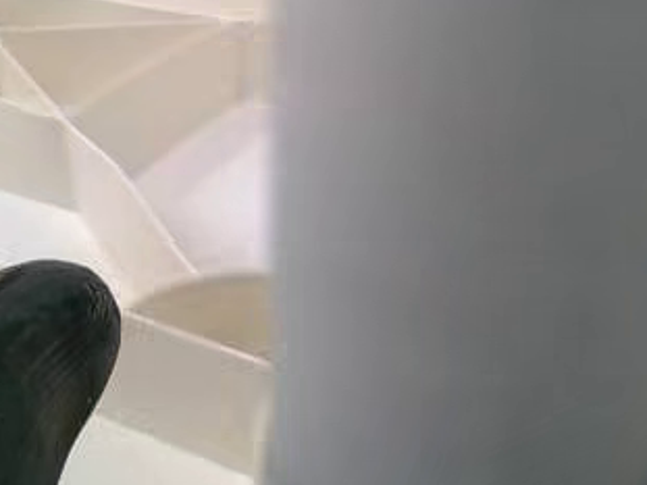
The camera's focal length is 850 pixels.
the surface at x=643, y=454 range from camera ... 6.9 centimeters
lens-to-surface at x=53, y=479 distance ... 7.7 centimeters
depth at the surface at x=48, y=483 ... 7.6 centimeters
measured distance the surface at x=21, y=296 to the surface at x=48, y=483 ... 1.7 centimeters
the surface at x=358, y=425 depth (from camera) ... 6.4 centimeters
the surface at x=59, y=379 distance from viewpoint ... 7.7 centimeters
